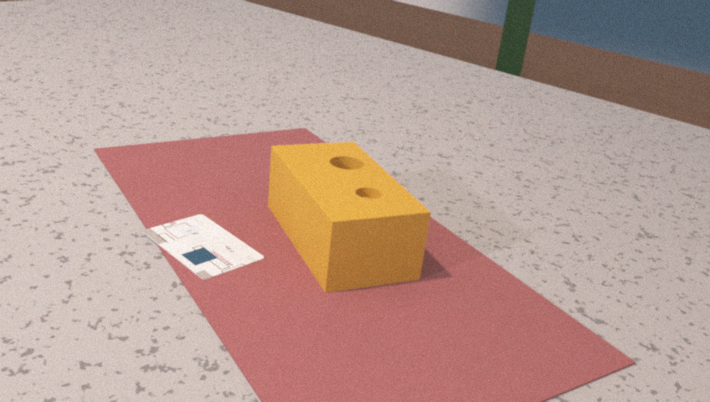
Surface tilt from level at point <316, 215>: 90°
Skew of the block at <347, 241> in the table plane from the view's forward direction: 26°
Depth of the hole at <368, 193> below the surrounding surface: 0.8 centimetres
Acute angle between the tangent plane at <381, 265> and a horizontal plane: 90°
